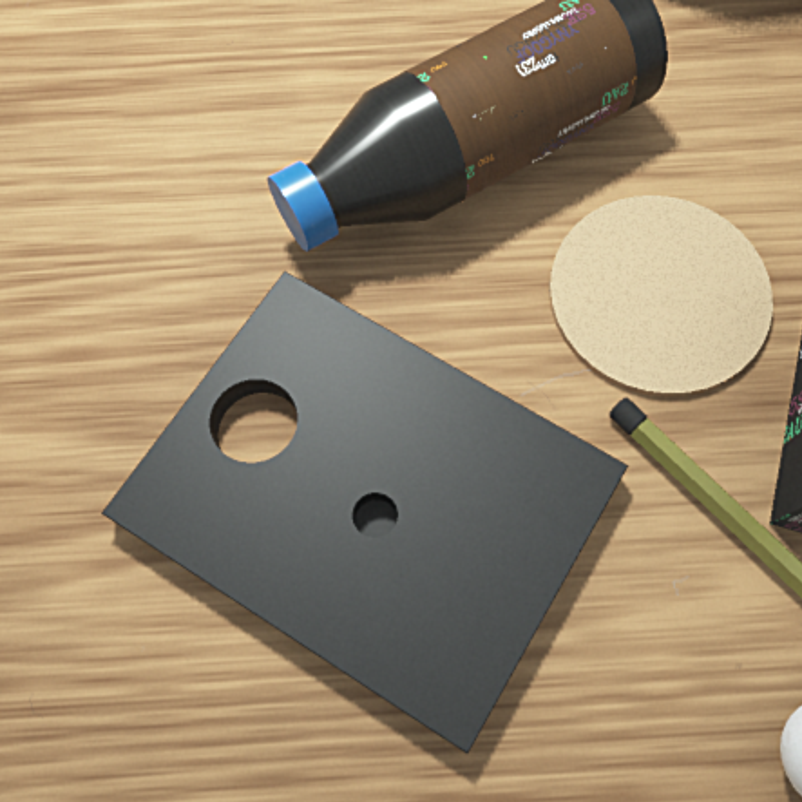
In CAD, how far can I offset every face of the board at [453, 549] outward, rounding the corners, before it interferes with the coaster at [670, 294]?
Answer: 3 centimetres
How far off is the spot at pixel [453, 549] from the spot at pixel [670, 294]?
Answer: 13 centimetres
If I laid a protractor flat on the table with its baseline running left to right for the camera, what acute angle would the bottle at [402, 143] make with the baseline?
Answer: 32°
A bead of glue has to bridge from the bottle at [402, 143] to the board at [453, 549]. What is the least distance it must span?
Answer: 1 centimetre
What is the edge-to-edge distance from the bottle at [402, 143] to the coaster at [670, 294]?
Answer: 3 centimetres
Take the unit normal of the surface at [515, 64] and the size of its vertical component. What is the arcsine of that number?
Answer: 78°
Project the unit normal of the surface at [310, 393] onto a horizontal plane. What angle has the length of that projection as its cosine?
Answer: 90°
